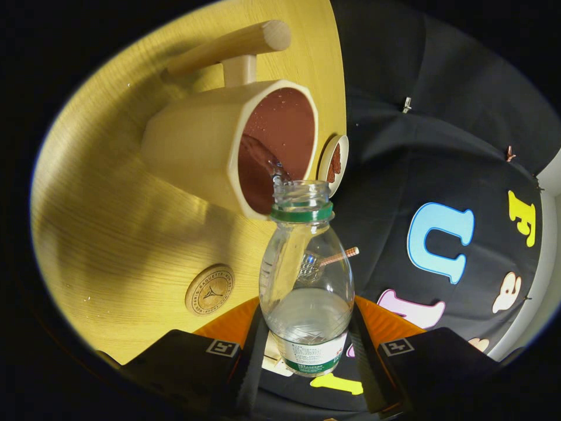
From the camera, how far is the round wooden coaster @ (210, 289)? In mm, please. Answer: 253 millimetres.
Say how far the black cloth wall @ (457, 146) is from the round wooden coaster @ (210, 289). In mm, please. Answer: 1126 millimetres.
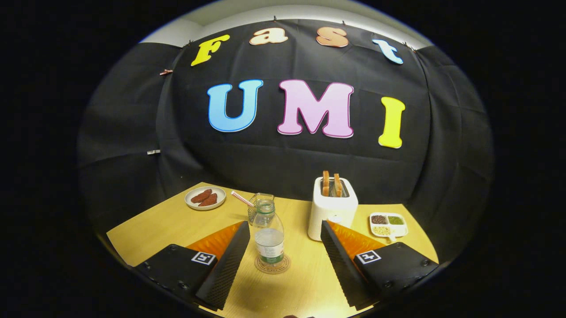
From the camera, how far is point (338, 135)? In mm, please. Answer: 612 millimetres.
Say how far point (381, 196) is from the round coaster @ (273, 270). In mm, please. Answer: 688 millimetres.
